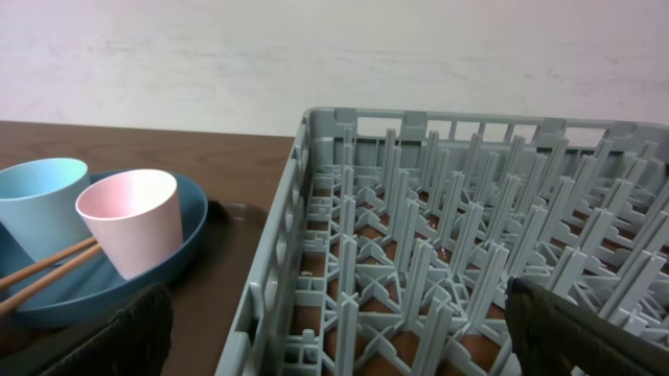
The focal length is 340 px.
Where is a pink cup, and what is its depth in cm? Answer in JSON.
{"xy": [147, 230], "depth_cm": 26.8}
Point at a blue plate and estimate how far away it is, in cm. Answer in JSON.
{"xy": [89, 285], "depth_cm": 30.3}
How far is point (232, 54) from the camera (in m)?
0.547
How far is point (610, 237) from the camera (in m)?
0.390
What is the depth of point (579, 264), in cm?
25.1
